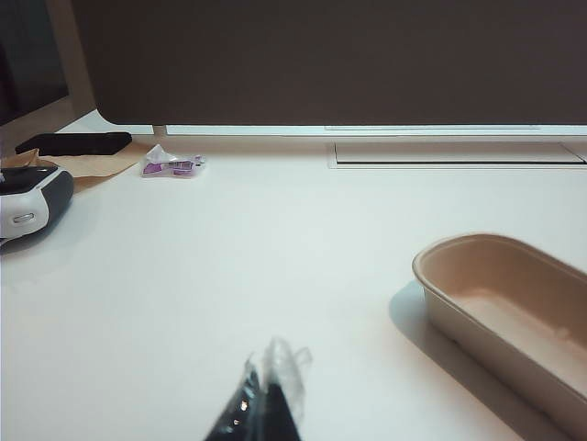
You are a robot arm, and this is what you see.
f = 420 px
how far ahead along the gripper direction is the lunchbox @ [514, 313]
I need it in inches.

7.7 in

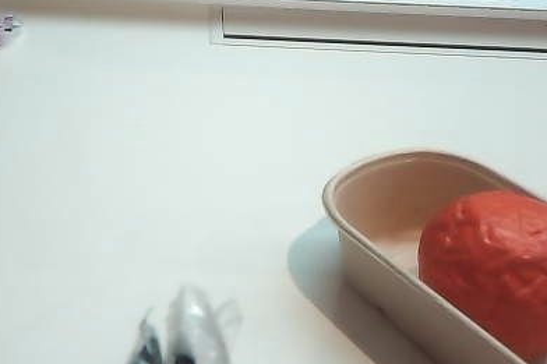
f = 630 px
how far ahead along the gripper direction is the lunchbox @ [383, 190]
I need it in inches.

9.1 in

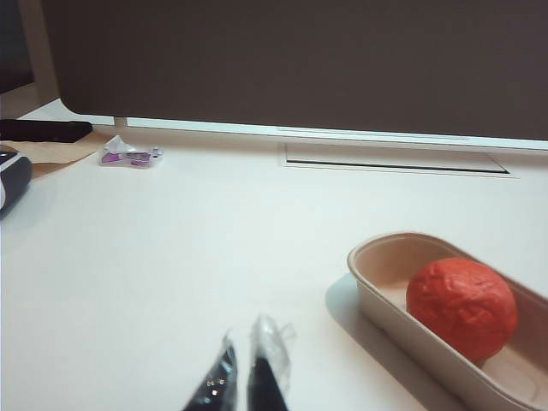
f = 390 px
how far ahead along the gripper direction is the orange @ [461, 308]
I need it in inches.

5.2 in

